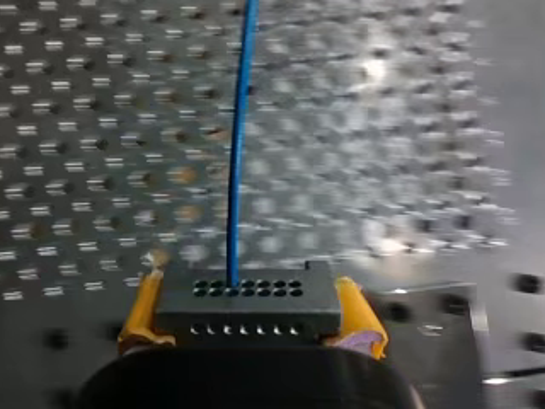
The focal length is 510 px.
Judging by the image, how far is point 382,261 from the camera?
26.6 centimetres

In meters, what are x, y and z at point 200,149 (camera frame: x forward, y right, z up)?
(0.259, -0.037, 0.028)

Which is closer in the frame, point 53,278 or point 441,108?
point 53,278

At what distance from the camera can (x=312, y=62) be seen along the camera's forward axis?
0.876 ft

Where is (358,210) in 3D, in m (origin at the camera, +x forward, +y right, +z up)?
(0.266, 0.044, -0.003)

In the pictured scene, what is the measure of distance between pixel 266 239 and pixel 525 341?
144mm

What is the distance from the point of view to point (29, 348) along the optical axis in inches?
9.65

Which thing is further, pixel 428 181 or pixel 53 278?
pixel 428 181

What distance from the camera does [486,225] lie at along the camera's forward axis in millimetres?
273

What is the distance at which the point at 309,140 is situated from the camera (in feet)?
0.87

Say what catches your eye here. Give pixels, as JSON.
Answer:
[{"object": "black connector", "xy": [249, 300]}]

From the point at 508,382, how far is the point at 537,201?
0.09m

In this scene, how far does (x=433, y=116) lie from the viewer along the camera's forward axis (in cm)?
27.3

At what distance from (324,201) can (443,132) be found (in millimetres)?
72

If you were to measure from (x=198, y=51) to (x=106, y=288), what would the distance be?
0.13 meters

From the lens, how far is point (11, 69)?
0.25 metres

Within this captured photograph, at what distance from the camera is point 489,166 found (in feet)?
0.90
